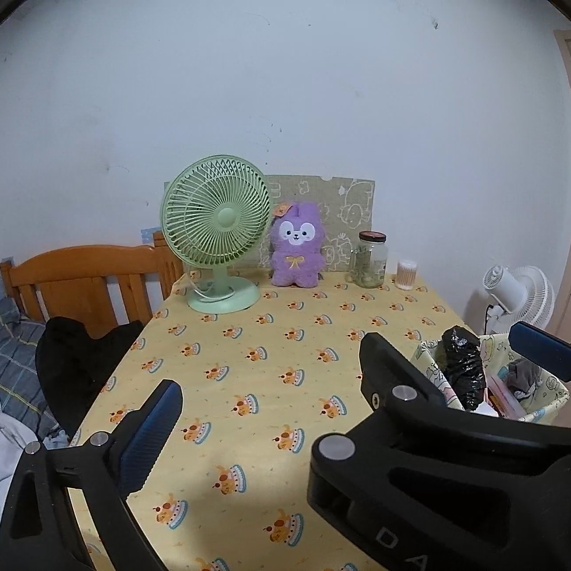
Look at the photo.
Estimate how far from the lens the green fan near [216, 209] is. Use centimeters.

~43.8 cm

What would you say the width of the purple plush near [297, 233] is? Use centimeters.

~12.5 cm

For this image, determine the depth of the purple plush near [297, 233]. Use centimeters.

~66.9 cm

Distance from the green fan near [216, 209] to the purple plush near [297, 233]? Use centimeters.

~27.5 cm

